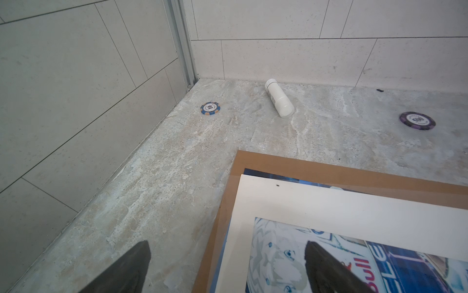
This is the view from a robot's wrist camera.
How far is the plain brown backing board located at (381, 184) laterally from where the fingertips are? 179 mm right
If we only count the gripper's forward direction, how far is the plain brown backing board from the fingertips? 89 mm
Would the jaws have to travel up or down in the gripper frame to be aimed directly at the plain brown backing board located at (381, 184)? down
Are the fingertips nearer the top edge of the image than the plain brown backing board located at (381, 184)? no
